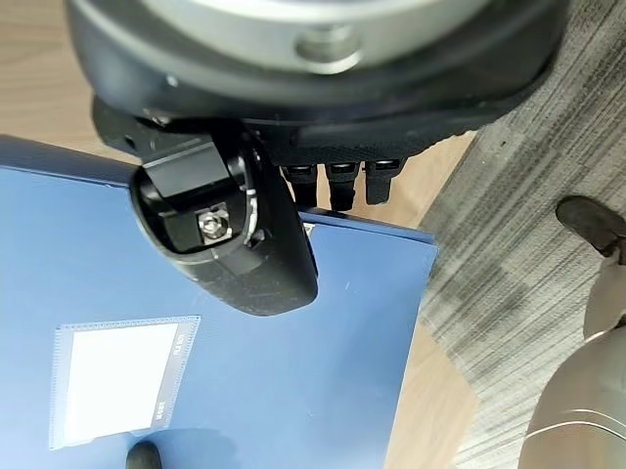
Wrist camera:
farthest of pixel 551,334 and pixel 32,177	pixel 551,334
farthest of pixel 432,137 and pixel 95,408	pixel 95,408
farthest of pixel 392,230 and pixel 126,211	pixel 392,230
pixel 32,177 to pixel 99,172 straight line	2.2 centimetres
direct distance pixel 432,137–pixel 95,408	19.5 centimetres
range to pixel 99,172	12.4 centimetres
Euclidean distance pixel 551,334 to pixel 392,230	75.4 centimetres
